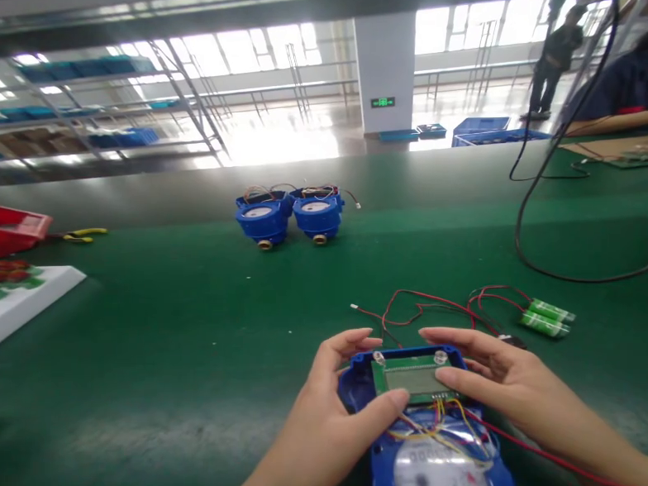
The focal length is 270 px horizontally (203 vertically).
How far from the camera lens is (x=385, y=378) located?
0.21m

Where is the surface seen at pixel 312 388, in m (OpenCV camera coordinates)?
(-0.007, 0.142, 0.197)

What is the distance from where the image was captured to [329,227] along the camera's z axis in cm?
52.9

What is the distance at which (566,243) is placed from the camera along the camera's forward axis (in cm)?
42.1

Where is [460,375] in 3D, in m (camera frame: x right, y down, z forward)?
(0.101, 0.131, 0.186)

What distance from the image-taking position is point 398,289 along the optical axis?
39.9 centimetres

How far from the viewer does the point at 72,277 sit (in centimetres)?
54.3

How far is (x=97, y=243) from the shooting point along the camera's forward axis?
0.71 meters

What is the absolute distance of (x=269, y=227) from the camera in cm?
52.2

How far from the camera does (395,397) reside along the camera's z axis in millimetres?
185

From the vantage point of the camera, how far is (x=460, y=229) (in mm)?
518
